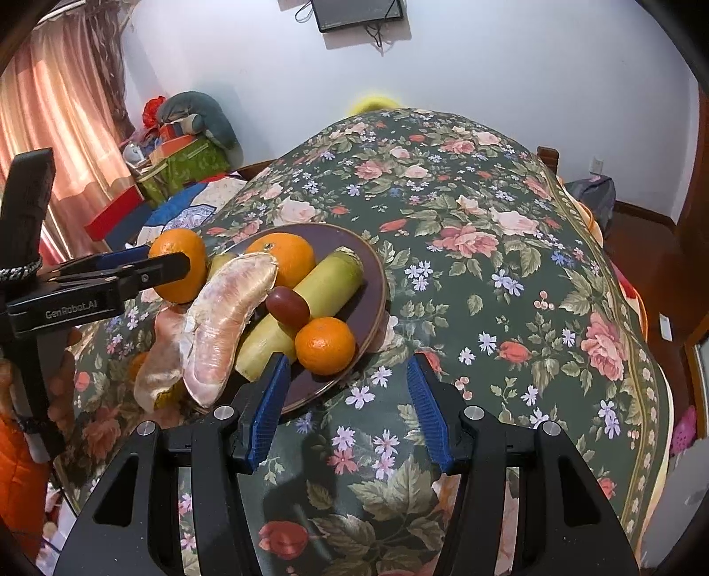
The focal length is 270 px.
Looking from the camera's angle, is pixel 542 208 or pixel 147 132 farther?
pixel 147 132

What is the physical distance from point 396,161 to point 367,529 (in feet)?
1.45

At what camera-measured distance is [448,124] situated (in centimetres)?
44.8

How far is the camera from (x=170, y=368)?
15.9 centimetres

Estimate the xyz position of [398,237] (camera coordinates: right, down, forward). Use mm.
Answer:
(48, -52, 247)

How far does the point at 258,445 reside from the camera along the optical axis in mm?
64

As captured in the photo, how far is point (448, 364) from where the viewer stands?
160mm

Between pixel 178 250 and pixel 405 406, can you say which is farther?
pixel 178 250

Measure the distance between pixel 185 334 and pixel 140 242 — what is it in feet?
3.23

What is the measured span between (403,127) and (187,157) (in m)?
1.37

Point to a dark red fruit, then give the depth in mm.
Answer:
(287, 302), 147 mm

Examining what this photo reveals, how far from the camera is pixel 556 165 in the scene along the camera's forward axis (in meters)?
0.56

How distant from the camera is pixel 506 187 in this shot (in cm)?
30.5

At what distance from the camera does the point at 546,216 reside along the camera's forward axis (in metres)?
0.25

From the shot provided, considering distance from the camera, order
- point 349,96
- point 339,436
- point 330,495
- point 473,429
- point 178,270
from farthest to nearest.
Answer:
1. point 349,96
2. point 178,270
3. point 339,436
4. point 330,495
5. point 473,429

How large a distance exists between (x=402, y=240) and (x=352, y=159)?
241 millimetres

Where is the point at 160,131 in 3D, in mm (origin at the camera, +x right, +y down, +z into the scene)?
(-1167, -1014, 1189)

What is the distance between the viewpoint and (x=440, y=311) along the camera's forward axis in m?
0.18
